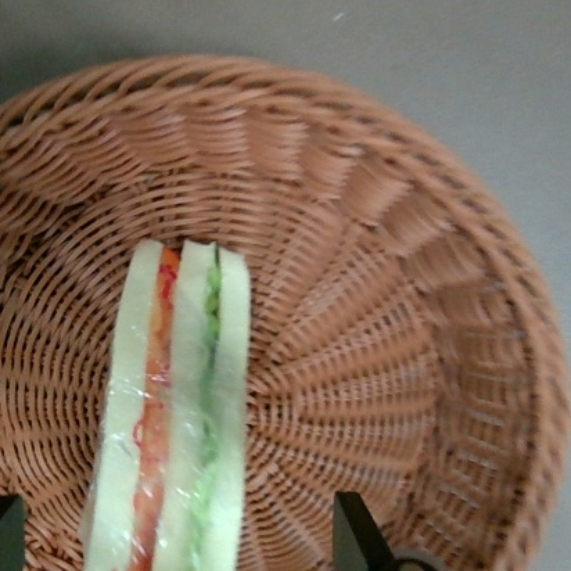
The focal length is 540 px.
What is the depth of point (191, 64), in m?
0.182
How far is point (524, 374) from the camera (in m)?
0.210
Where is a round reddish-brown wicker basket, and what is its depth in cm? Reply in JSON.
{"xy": [409, 379], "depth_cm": 24.7}
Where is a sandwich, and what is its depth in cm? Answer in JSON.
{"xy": [162, 513], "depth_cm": 17.1}
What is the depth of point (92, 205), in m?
0.234
